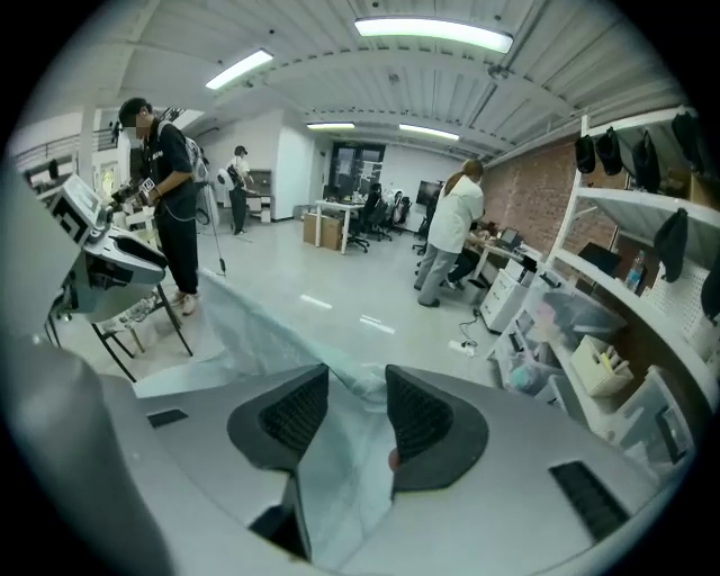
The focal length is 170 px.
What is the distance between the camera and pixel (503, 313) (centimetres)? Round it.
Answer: 138 centimetres
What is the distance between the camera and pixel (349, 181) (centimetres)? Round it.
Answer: 288 centimetres
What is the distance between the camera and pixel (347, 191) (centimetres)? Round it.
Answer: 297 centimetres
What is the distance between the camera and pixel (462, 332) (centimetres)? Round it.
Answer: 145 centimetres
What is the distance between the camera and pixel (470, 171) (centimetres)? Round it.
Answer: 118 centimetres
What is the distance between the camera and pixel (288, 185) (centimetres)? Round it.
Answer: 381 centimetres
